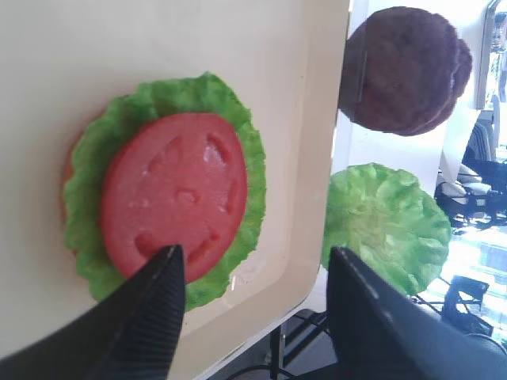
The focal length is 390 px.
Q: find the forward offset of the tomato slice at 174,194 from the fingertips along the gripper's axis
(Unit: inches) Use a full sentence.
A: Depth-wise, along the approach, the tomato slice at 174,194 lies in front of the fingers by 2.0 inches.
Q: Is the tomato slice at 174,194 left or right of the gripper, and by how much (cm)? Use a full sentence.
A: The sideways correction needed to align the end effector with the tomato slice at 174,194 is 3.5 centimetres left.
